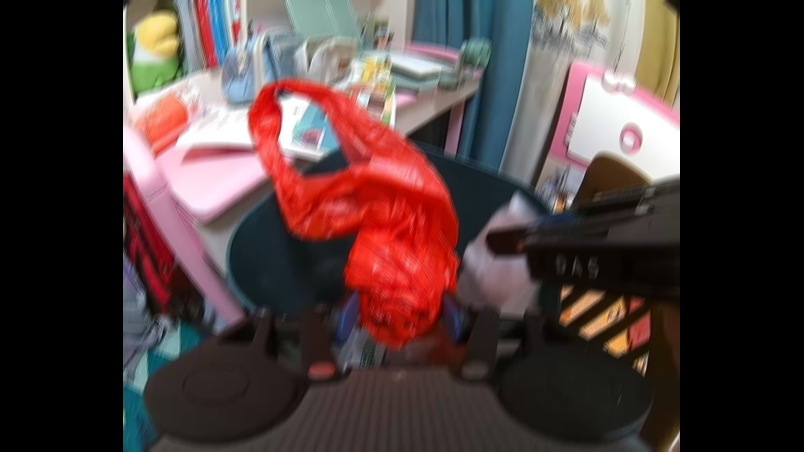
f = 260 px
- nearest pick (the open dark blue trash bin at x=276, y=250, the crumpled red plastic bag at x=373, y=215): the crumpled red plastic bag
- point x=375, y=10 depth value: 87.0 cm
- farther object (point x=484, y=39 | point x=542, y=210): point x=484, y=39
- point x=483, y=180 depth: 25.2 cm
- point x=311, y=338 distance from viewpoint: 7.4 cm
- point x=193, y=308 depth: 42.5 cm
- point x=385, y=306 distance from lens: 13.7 cm
